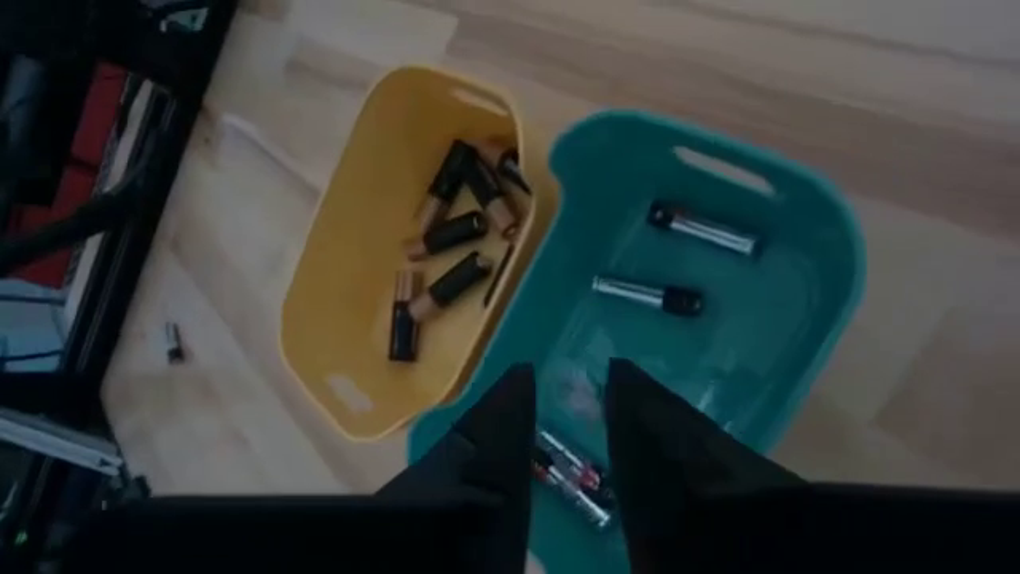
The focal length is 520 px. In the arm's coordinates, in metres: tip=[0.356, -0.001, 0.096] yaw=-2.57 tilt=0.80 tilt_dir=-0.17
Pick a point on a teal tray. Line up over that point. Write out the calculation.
Teal tray: pixel (765, 319)
Spot straight below the gripper: (713, 373)
Error right in the picture ~ 0.019 m
Error up in the picture ~ 0.019 m
Picture right, in the arm's axes = (cos(yaw), sin(yaw)) = (cos(-2.57), sin(-2.57)) = (-0.841, -0.541)
Picture up, in the arm's axes = (-sin(yaw), cos(yaw)) = (0.541, -0.841)
Move = error right * picture right + error up * picture up = 0.019 * (-0.841, -0.541) + 0.019 * (0.541, -0.841) = (-0.006, -0.026) m
Goal = tip + move = (0.356, -0.001) + (-0.006, -0.026) = (0.350, -0.027) m
Distance to move = sqrt((-0.006)**2 + (-0.026)**2) = 0.027 m
Lined up already (within 0.02 m)? 0.027 >= 0.02, so no
